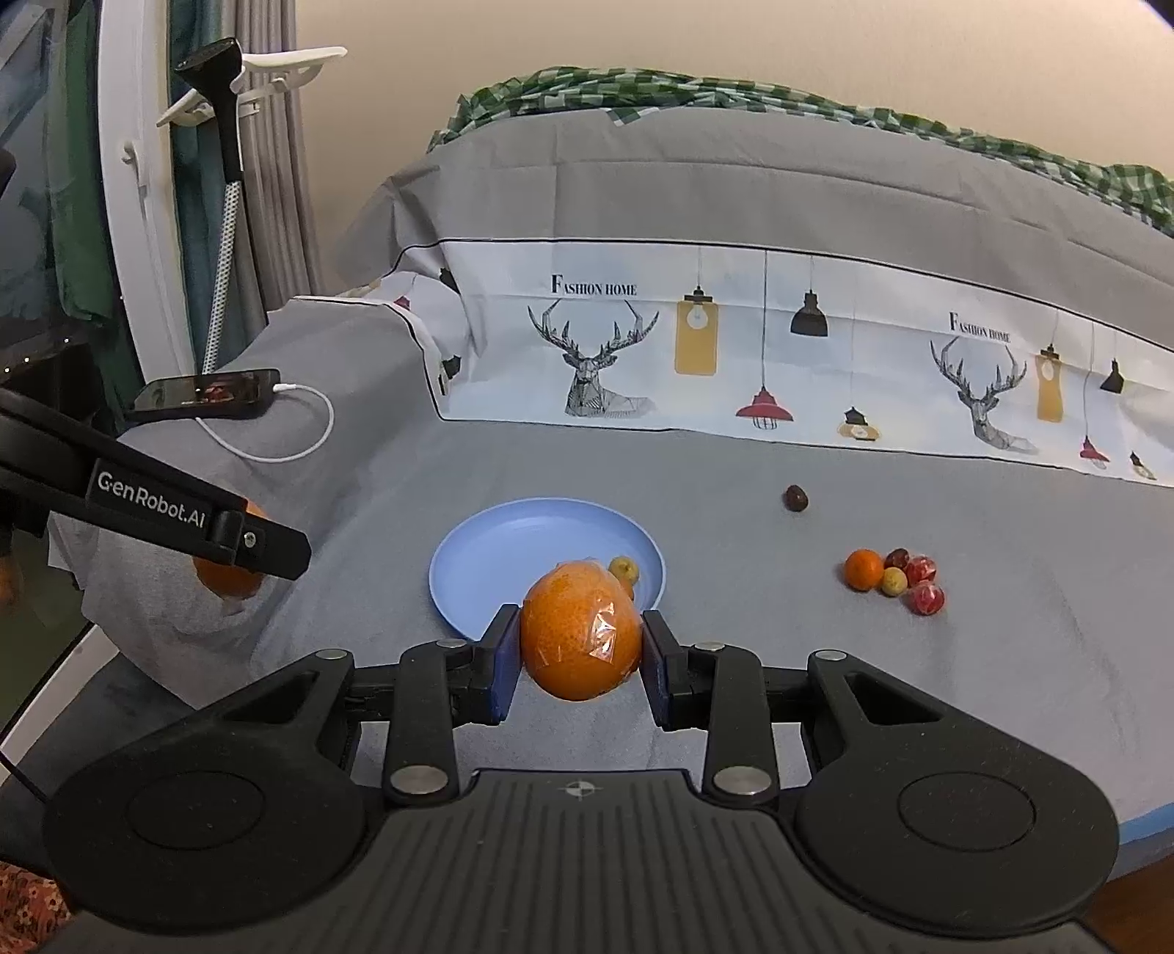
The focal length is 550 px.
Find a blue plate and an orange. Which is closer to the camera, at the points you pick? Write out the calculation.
Blue plate: at (491, 558), depth ≈ 48.8 cm
Orange: at (580, 624), depth ≈ 12.3 cm
Comparison: 12.3 < 48.8
Closer: orange
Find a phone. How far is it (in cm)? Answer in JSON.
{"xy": [230, 392], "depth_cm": 42.6}
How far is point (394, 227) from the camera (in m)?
0.811
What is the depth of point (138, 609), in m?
0.278
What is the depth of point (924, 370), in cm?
69.2
